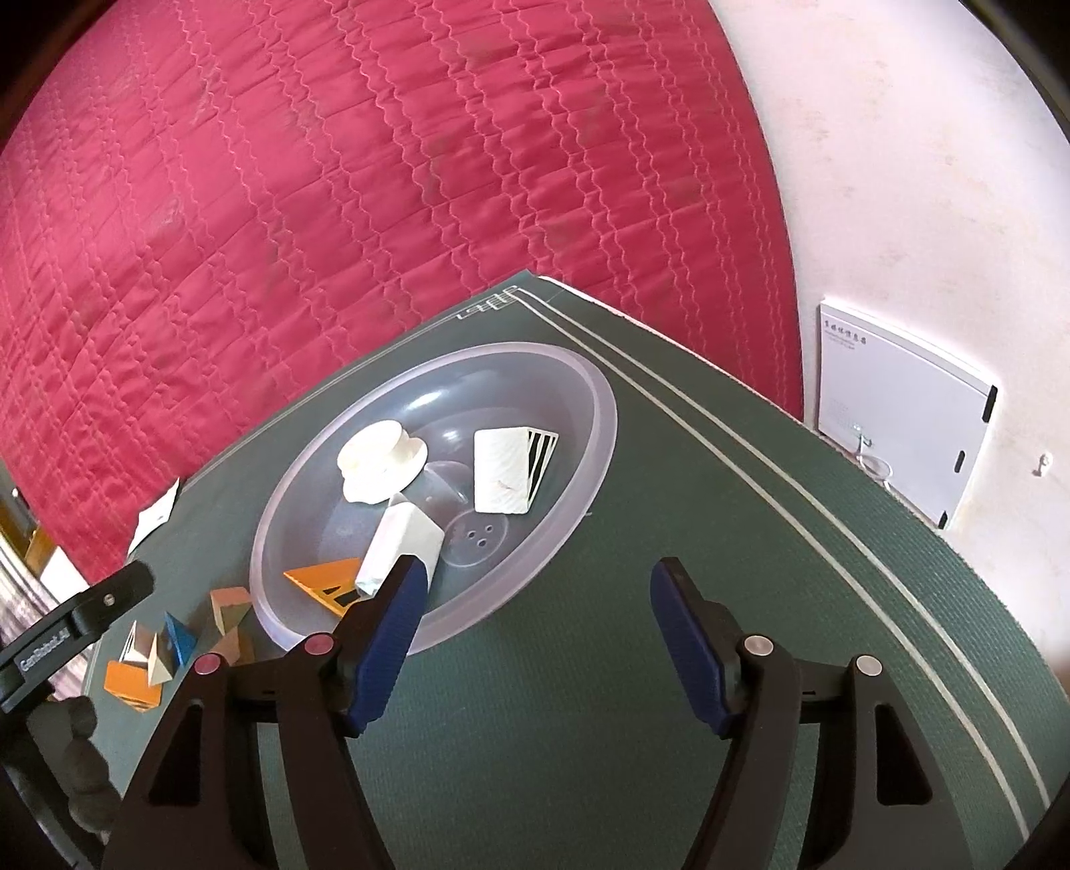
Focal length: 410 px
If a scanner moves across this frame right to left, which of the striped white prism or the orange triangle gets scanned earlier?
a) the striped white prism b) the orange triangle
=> a
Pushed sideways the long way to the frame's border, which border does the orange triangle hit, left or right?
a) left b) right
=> b
